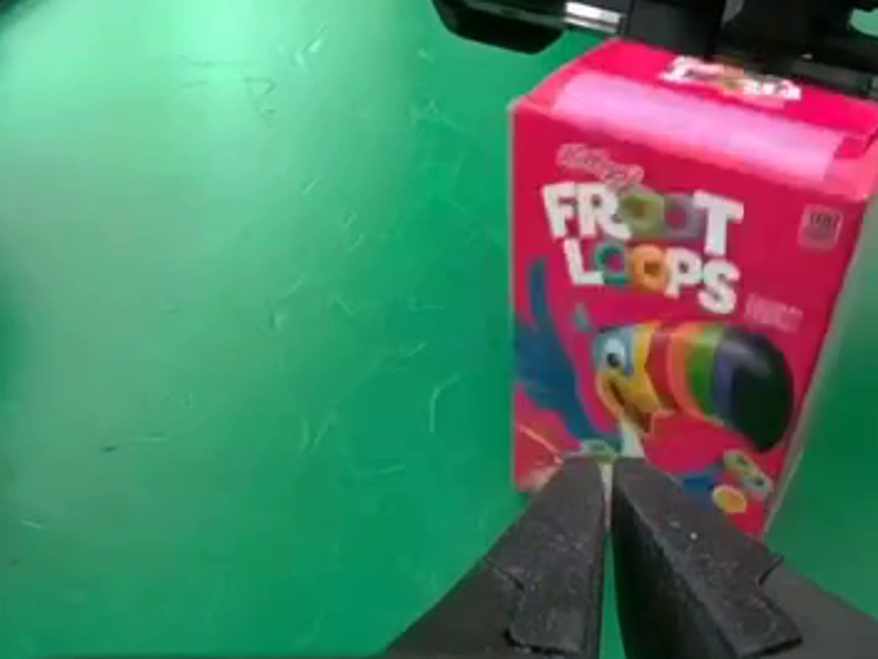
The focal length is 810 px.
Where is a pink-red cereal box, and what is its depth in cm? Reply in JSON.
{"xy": [700, 167], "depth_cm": 14.4}
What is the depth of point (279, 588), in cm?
22.8
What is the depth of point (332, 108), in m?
0.406
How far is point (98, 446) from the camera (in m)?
0.265
